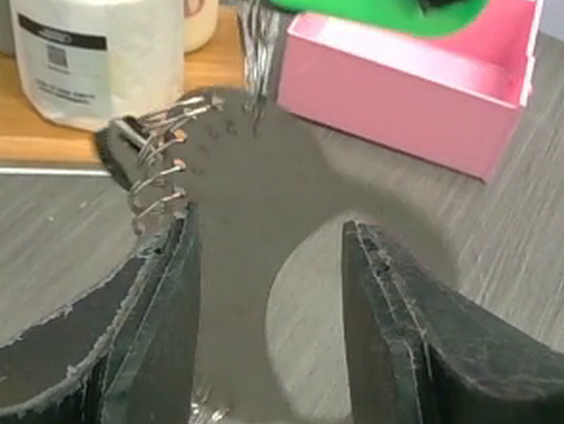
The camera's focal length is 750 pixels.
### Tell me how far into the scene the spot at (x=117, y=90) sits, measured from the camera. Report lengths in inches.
Roughly 18.6in from the viewpoint.

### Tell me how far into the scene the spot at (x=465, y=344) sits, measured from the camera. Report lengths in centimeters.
It's about 8.5cm away.

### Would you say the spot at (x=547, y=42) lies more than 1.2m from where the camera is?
no

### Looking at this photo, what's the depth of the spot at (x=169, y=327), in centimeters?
Its depth is about 10.8cm.

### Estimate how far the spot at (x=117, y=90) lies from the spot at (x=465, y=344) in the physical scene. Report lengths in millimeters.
417mm or so.

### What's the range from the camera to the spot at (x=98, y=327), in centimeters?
Looks like 9.2cm.

